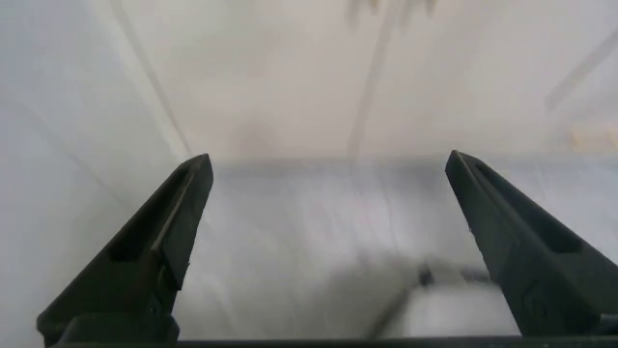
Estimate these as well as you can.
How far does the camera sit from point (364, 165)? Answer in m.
0.973 metres
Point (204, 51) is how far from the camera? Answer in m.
0.515 metres
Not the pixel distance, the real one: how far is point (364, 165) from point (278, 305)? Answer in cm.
47.4 centimetres
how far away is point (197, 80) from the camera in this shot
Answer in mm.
569 millimetres
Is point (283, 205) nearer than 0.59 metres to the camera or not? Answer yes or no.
no
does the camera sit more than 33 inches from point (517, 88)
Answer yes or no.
no
